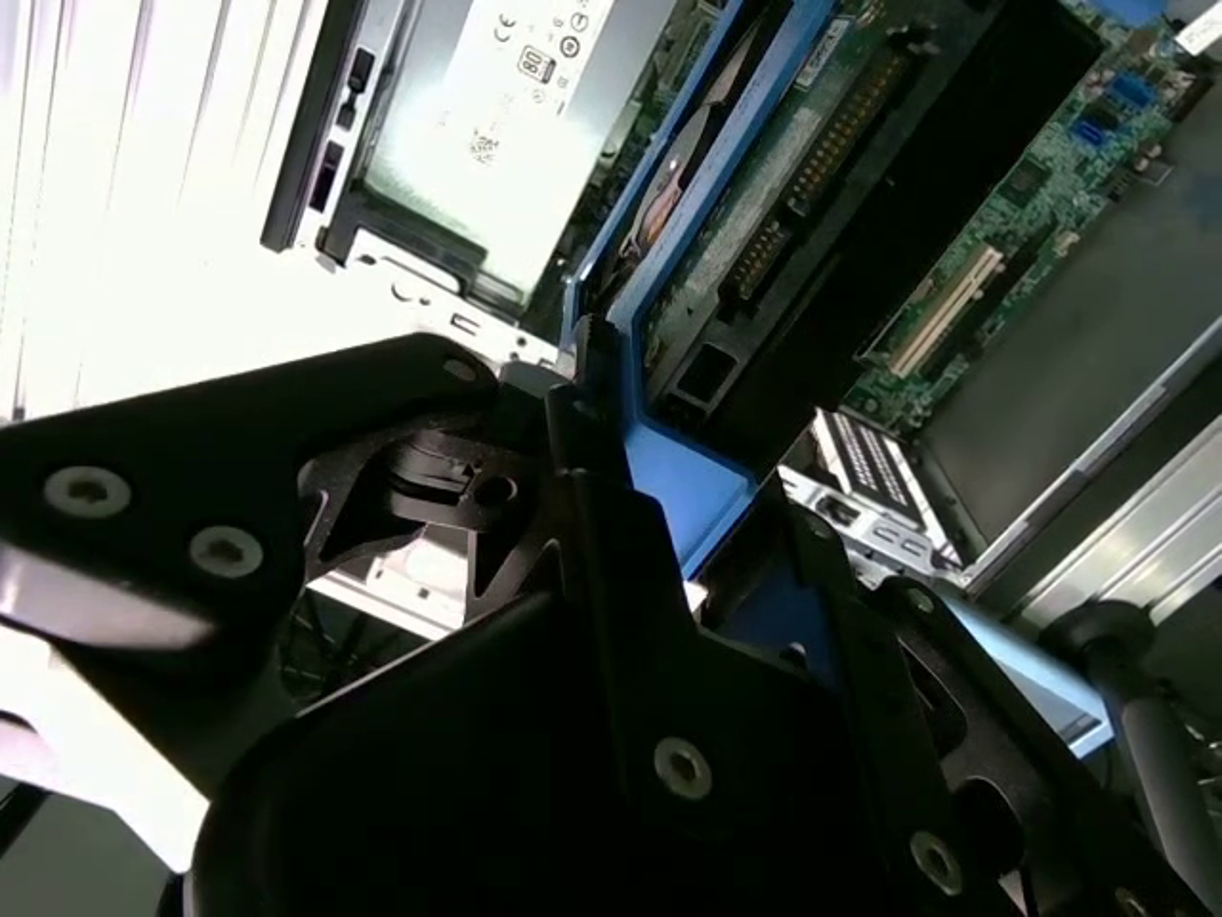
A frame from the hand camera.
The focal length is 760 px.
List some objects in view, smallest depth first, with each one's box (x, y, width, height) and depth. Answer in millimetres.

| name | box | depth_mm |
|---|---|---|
| green circuit board | [645, 0, 275, 373] | 119 |
| green circuit board | [846, 4, 365, 432] | 384 |

